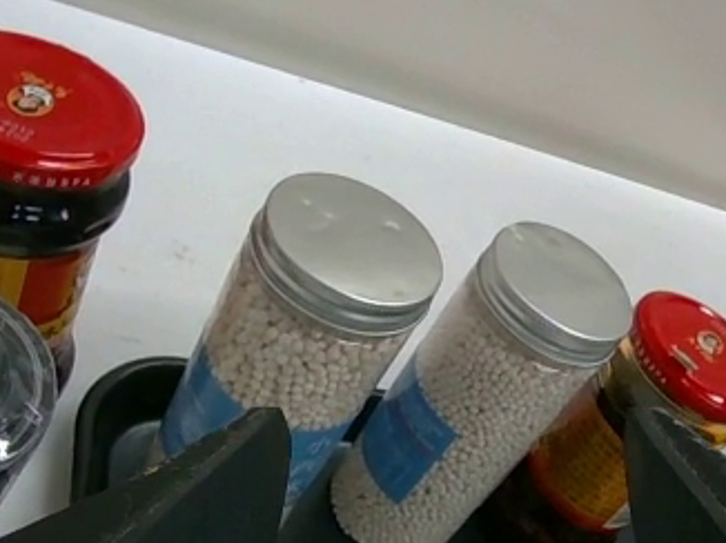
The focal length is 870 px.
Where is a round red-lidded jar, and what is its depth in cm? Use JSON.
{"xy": [14, 145], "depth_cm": 23.7}
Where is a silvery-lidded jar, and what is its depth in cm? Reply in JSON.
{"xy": [335, 274], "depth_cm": 24.3}
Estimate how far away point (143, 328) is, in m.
0.390
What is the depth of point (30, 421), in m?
0.189
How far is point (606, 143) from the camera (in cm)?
77.4
